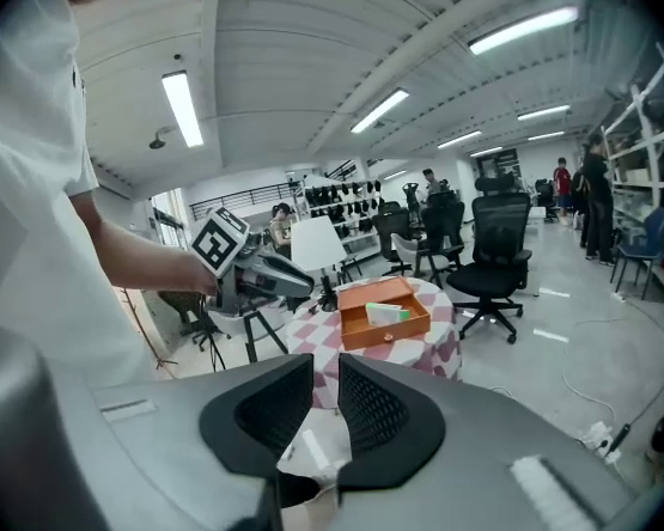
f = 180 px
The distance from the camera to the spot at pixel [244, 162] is 3.15 m.
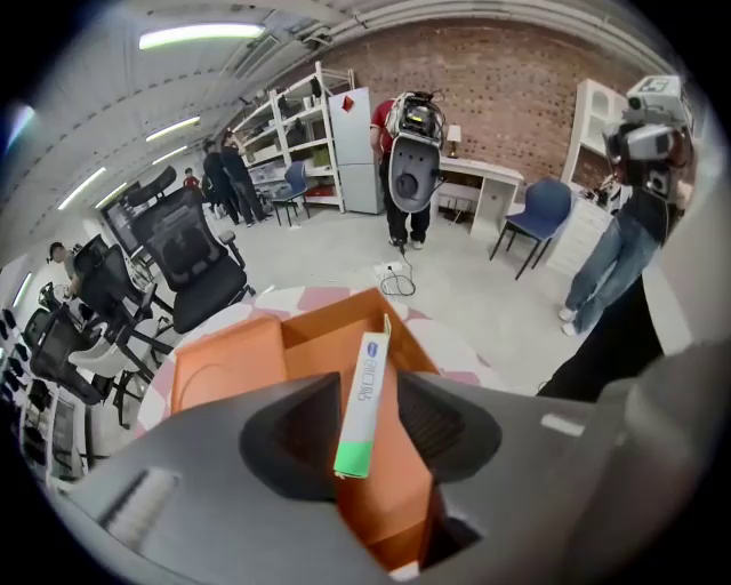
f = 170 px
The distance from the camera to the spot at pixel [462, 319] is 1.05 m.
